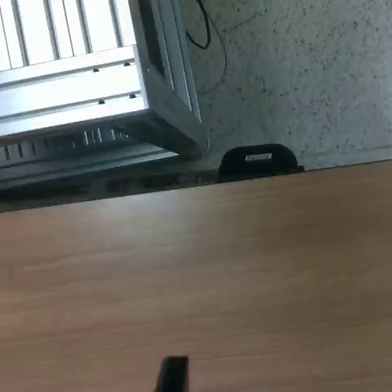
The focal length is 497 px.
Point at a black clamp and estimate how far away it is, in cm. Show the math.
Pixel: (256, 161)
Edge pixels: (220, 166), (294, 156)
Apparent size = √((294 − 220)² + (166 − 156)²) = 75 px
True size ≈ 12.6 cm
Distance = focal length × true size / apparent size = 497 × 12.6 / 75 = 83.5 cm
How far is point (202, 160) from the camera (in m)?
1.214
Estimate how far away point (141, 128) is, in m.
0.559
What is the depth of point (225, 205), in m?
0.523
